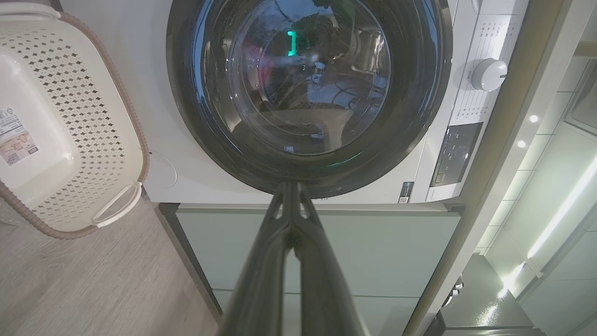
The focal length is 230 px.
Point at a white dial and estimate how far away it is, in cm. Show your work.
Position in the image: (490, 73)
Endpoints: (485, 90), (493, 58)
Span in the image = √((493 − 485)² + (90 − 58)²) = 33 px
Actual span ≈ 5.4 cm
Distance from the camera = focal length × actual span ÷ span in the image = 230 × 5.4 ÷ 33 = 37.6 cm
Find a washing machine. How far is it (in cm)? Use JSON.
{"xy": [328, 94], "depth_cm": 45.7}
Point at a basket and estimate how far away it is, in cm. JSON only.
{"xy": [73, 147], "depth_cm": 44.0}
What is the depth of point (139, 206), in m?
0.634
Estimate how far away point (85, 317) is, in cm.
46.8
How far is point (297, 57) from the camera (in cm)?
43.3
